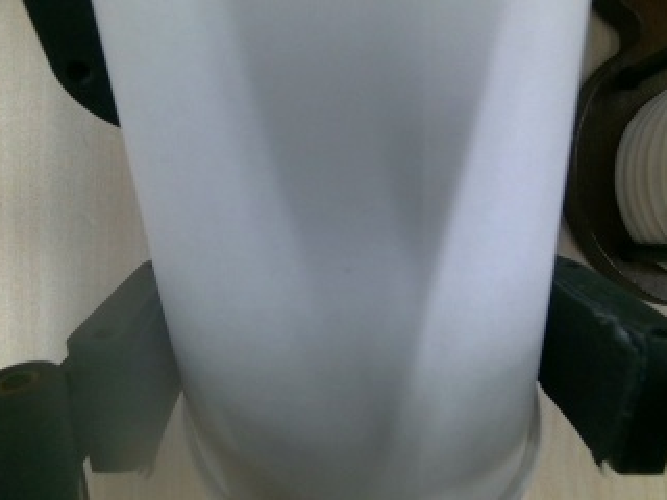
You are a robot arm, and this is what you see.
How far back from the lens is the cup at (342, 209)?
0.053 meters

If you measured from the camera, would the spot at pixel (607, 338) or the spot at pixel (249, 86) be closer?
The spot at pixel (249, 86)

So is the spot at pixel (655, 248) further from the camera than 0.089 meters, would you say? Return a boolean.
True

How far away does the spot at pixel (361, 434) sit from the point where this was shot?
0.064 meters

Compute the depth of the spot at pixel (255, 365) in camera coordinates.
0.063 meters

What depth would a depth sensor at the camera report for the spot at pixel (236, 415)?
0.068 meters

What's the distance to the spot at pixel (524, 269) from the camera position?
0.063 meters

